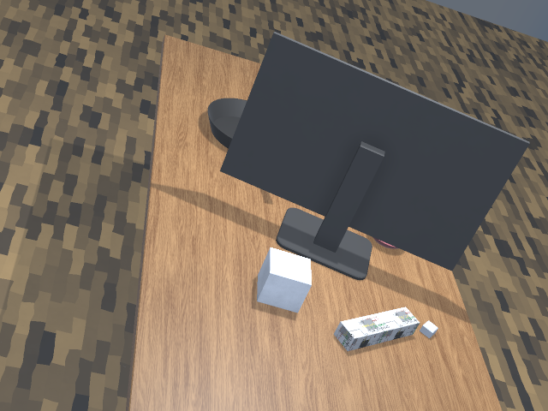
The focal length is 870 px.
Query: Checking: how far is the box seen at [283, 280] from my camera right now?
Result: 1.7 m
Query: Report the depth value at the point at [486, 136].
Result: 1.8 m
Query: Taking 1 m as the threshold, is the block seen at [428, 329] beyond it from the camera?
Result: Yes
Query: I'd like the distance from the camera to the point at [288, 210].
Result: 2.1 m
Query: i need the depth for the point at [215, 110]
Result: 2.3 m
